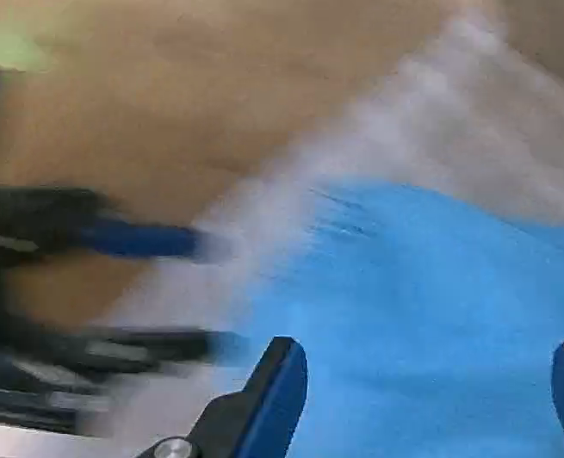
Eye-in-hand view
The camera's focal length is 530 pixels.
Give me the depth of the point at [207, 27]. (in centimeters) Round it. Digits only.

30

Could you estimate how far the point at [248, 157] is from the camera in centimeters? Round it. Digits only.

36

Let me check the distance from the point at [207, 27] to the point at [460, 63]. (in centimeters) Round it. Digits only.

16

What is the depth value of the point at [460, 63] in centimeters? Round it. Digits only.

32

